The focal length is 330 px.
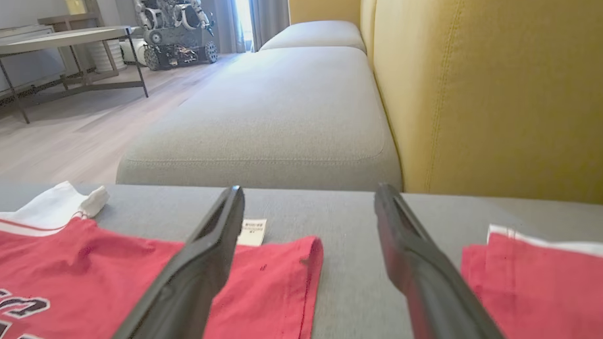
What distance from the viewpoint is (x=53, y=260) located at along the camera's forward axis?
0.30 m

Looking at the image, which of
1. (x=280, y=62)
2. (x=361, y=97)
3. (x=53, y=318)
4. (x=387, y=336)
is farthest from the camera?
(x=280, y=62)

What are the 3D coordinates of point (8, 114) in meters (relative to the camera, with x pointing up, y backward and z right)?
(0.372, -2.140, -1.966)

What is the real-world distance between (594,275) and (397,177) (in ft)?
1.30

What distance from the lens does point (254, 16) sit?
135.96 inches

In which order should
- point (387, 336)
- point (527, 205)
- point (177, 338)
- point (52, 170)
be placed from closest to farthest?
point (177, 338), point (387, 336), point (527, 205), point (52, 170)

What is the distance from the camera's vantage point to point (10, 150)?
1587 mm

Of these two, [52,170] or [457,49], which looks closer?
[457,49]

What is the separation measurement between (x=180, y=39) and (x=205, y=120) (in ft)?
9.39

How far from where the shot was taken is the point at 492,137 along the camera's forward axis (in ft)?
1.48

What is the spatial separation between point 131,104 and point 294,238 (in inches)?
85.55

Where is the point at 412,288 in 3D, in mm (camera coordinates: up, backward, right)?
(-28, -77, 26)

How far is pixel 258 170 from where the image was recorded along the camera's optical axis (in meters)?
0.58

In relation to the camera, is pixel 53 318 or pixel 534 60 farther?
pixel 534 60

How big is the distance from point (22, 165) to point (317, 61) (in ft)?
4.53

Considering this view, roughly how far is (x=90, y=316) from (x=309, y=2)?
2.77m

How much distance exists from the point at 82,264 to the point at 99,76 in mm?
3183

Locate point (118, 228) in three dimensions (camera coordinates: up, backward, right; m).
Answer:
(-0.064, -0.355, -0.200)

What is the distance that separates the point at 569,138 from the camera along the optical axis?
1.424ft

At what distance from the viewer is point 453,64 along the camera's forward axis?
0.43m

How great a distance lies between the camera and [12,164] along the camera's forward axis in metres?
1.43

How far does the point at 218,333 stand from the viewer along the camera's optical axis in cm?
22.7

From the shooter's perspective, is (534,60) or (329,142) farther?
(329,142)
